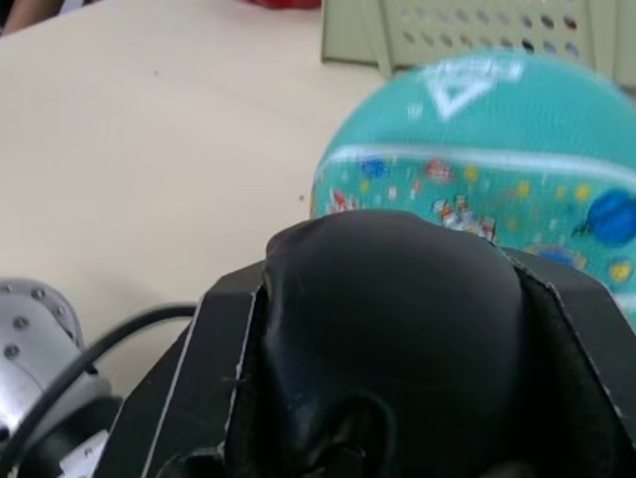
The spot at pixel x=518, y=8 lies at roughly 47.5 centimeters from the camera.
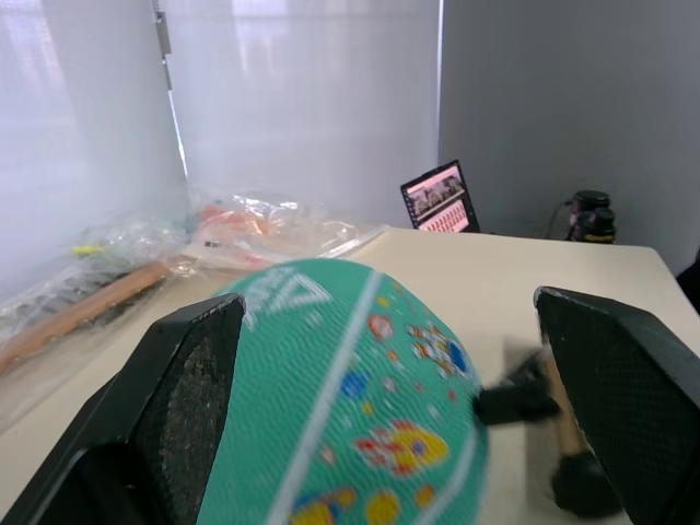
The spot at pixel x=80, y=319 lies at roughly 45.1 centimeters from the camera.
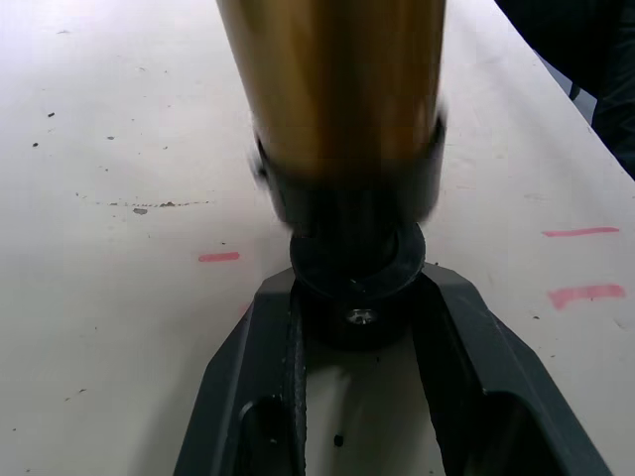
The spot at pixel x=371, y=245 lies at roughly 7.0 centimeters from the camera.
